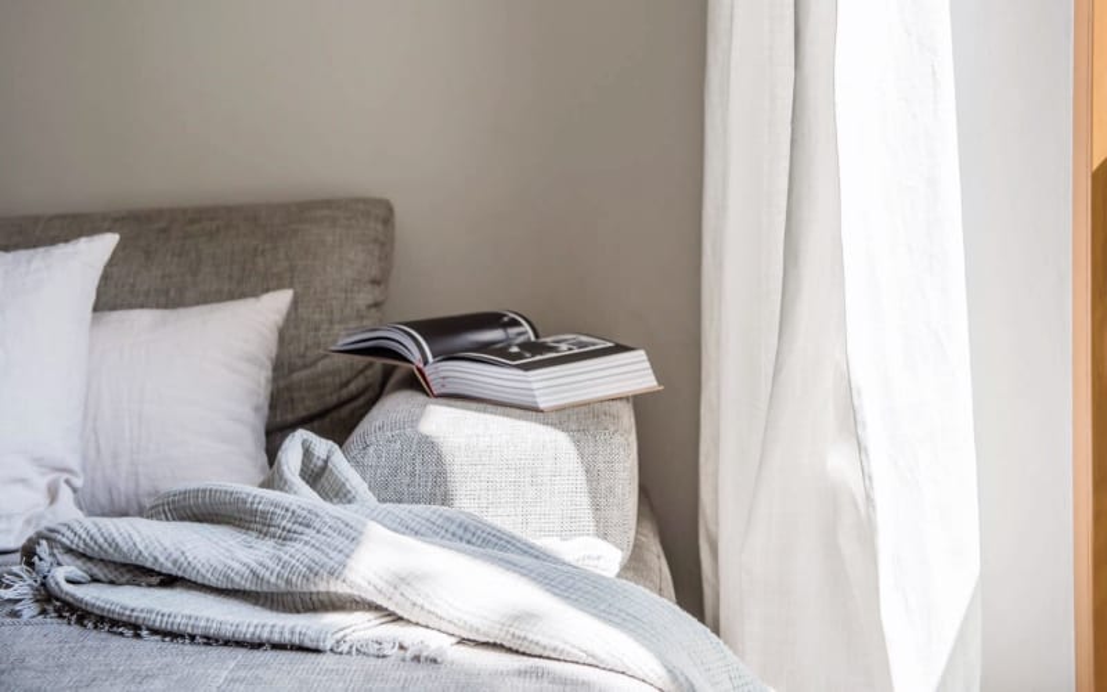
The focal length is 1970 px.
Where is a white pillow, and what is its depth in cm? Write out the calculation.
Position in the image: (177, 400)
Edges: (80, 505), (285, 289)
Apparent size = √((285 − 80)² + (505 − 289)²) = 298 px
Physical size ≈ 40.6 cm
Distance = focal length × physical size ÷ apparent size = 1970 × 40.6 ÷ 298 = 268.4 cm
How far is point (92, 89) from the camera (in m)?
3.214
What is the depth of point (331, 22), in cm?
314.9
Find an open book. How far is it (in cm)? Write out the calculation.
Position in the image: (505, 360)
Edges: (339, 341), (655, 379)
Apparent size = √((655 − 339)² + (379 − 341)²) = 318 px
Physical size ≈ 43.6 cm
Distance = focal length × physical size ÷ apparent size = 1970 × 43.6 ÷ 318 = 270.1 cm
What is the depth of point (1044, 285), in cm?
245.8
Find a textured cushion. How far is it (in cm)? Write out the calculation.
Position in the image: (504, 462)
Edges: (352, 435), (637, 485)
Apparent size = √((637 − 352)² + (485 − 435)²) = 289 px
Physical size ≈ 36.7 cm
Distance = focal length × physical size ÷ apparent size = 1970 × 36.7 ÷ 289 = 250.2 cm
